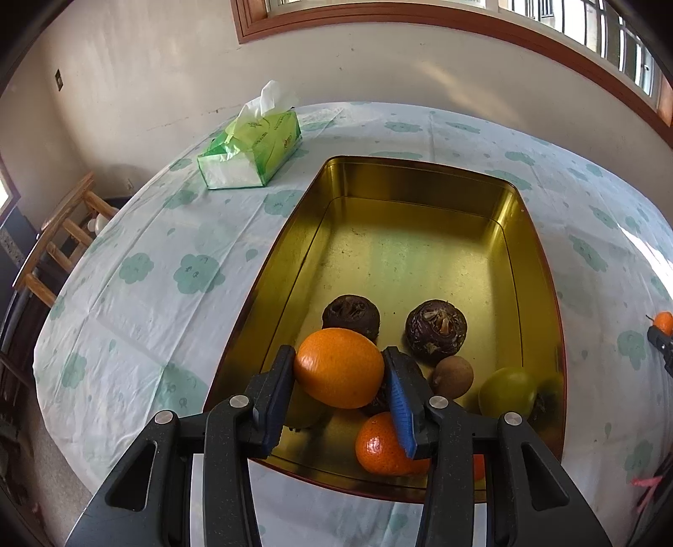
Query: Is the gap between the camera and point (402, 277) smaller than 26 centimeters? Reply YES or NO.
Result: YES.
Query: Checking: how far is point (402, 277) from point (222, 312)?
Result: About 14.2 centimeters.
Query: From where this photo was taken, how far away is point (472, 139)?
Result: About 33.8 centimeters.
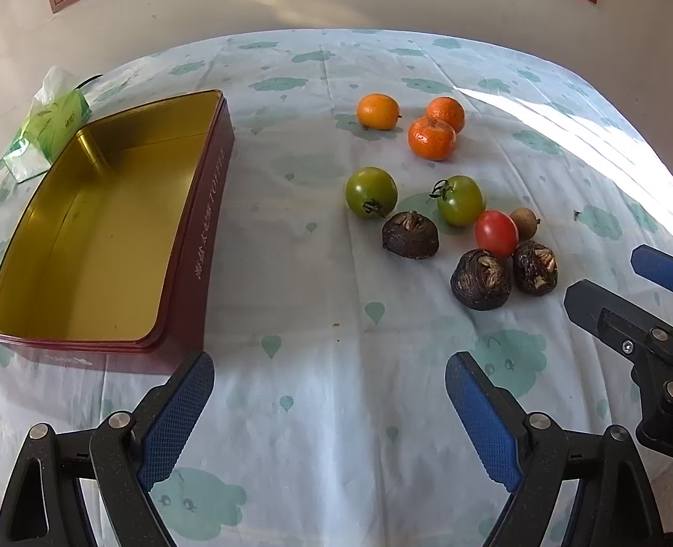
Query: Is the gap between the camera and point (268, 363) smaller than 8 centimeters? Reply YES or NO.
Result: NO.
Query: Checking: how far is point (574, 270) from point (466, 342)?
Result: About 12.5 centimeters.
Query: From where this photo was taken, how far away is point (569, 241)?
Result: About 21.8 centimeters.
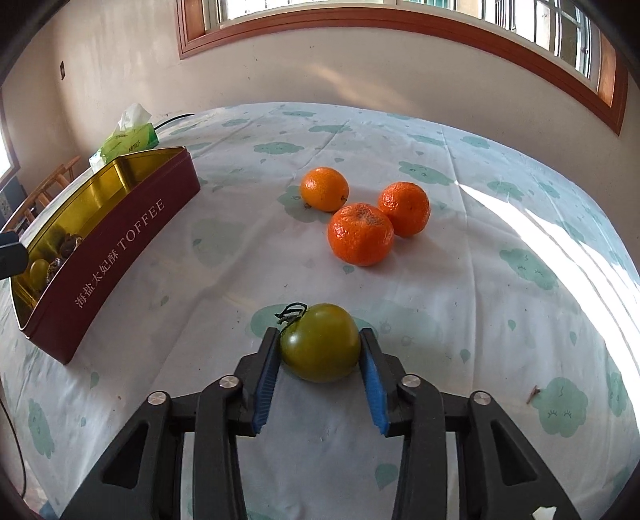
Query: Is the gap between the camera and point (424, 114) smaller than 74 centimeters? Reply YES or NO.
Result: YES.
Query: Checking: how far is point (121, 211) from point (171, 131)?
Result: About 45.1 centimeters.
Query: From where this photo was taken, how far away is point (272, 379)?
Result: About 9.0 centimeters.
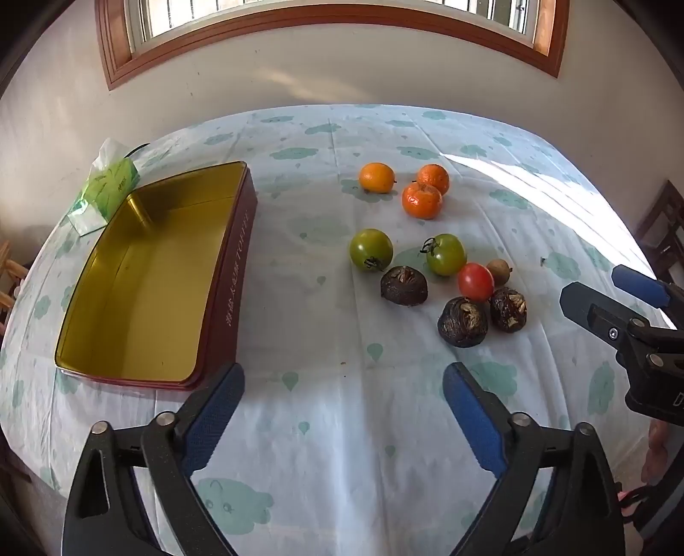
Query: Is the gap between the camera and point (255, 118) smaller than 30 centimeters? Reply YES or NO.
Result: NO.
Query: Checking: how far is point (159, 173) from point (238, 204)?
Result: About 30.5 centimeters.
Query: From where this photo was taken, how far away is point (159, 173)?
Result: About 35.1 centimeters.
